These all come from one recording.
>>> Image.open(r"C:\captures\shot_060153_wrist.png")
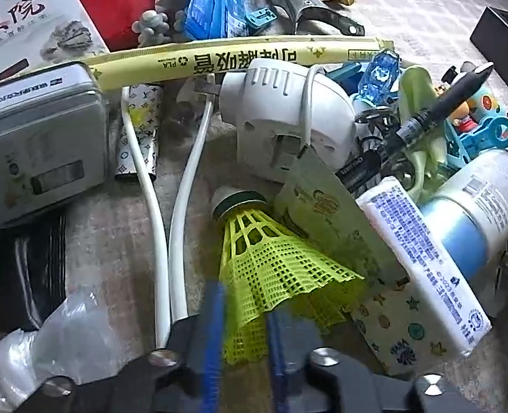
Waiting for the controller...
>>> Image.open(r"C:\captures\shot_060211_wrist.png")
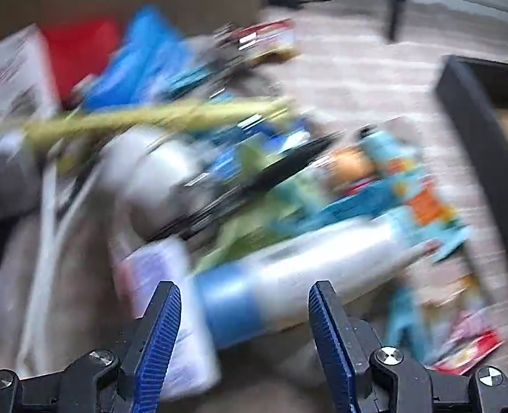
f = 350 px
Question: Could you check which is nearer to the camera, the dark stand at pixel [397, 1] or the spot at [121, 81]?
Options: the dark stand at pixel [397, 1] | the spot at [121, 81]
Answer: the spot at [121, 81]

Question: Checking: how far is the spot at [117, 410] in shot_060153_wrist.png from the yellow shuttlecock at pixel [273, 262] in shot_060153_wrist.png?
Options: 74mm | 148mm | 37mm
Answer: 74mm

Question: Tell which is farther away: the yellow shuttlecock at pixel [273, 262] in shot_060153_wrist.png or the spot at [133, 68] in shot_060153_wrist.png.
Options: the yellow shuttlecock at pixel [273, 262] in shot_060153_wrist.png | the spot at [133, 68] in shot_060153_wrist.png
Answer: the spot at [133, 68] in shot_060153_wrist.png

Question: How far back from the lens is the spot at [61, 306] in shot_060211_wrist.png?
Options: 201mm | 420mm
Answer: 201mm

